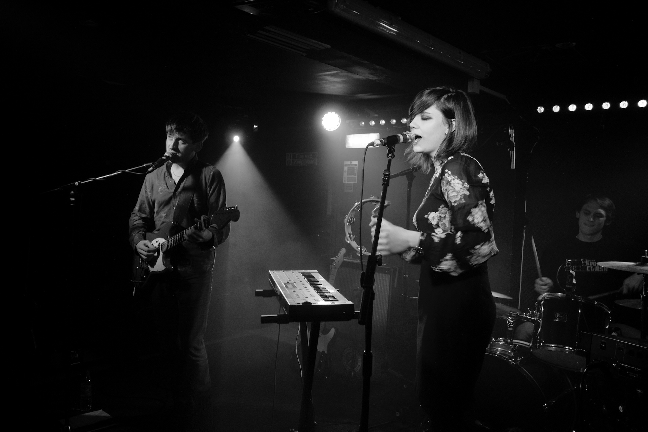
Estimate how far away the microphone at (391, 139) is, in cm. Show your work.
Edge pixels: (366, 146), (419, 135)
Physical span across the view ≈ 23.7 cm
Span in the image = √((419 - 366)² + (146 - 135)²) = 54 px
Focal length ≈ 430 px
Distance = focal length × physical span / span in the image = 430 × 23.7 / 54 = 188.7 cm
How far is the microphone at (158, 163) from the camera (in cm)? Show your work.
Edge pixels: (146, 171), (170, 155)
Physical span across the view ≈ 21.0 cm
Span in the image = √((170 - 146)² + (171 - 155)²) = 29 px
Distance = focal length × physical span / span in the image = 430 × 21.0 / 29 = 311.4 cm
